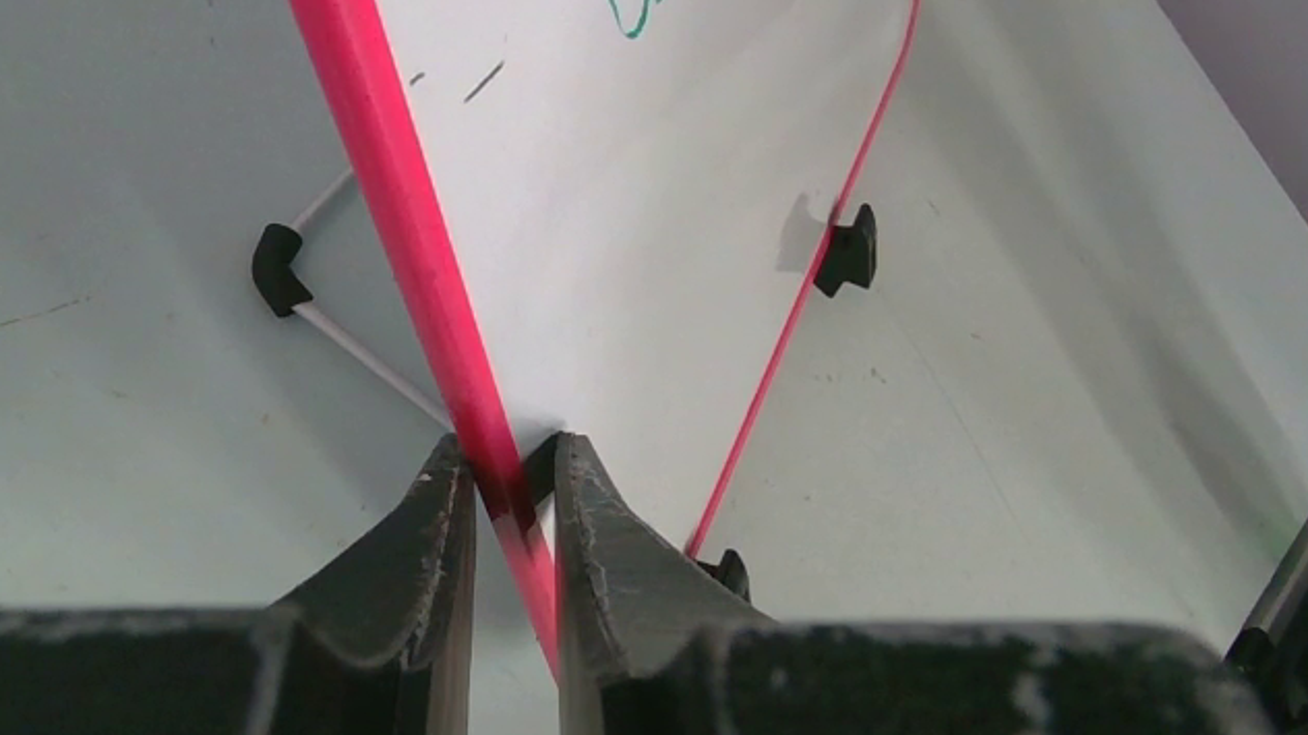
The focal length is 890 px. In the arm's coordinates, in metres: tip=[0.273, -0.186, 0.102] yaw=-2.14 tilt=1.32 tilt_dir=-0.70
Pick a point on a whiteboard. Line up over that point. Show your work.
Whiteboard: at (605, 21)
Where the gripper would land: (520, 459)
Gap right in the image ≈ -0.014 m (measured parallel to the ground, though from here the point appears right of the landing spot)
Gap up in the image ≈ 0.041 m
Image right, in the arm's axes = (cos(yaw), sin(yaw)) = (cos(-2.14), sin(-2.14)) = (-0.539, -0.842)
Image up, in the arm's axes = (-sin(yaw), cos(yaw)) = (0.842, -0.539)
Move = gap right · image right + gap up · image up = -0.014 · (-0.539, -0.842) + 0.041 · (0.842, -0.539) = (0.042, -0.010) m
Goal = tip + move = (0.273, -0.186) + (0.042, -0.010) = (0.315, -0.196) m
Distance to move = √(0.042² + (-0.010)²) = 0.043 m
Lined up before the move (within 0.02 m)? 0.043 ≥ 0.02, so no
